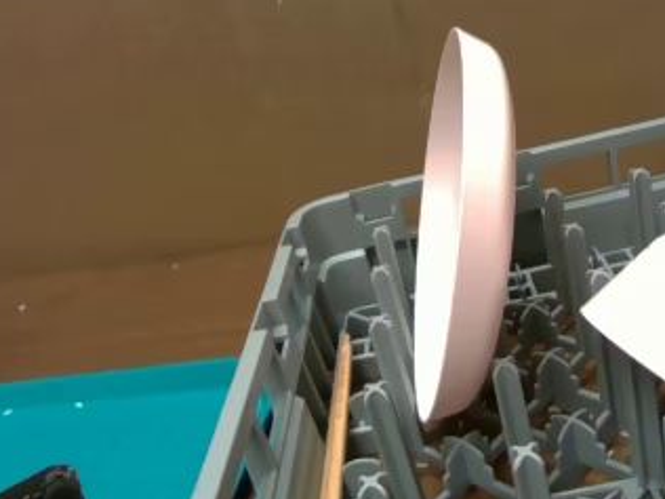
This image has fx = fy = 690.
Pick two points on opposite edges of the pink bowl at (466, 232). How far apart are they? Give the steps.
Actual span ~ 15.0 cm
Edge pixels: (454, 411), (478, 41)
Span in pixels = sqrt((478 - 454)**2 + (411 - 41)**2) = 371 px
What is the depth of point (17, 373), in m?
0.57
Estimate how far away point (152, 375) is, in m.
0.49
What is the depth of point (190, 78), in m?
0.63
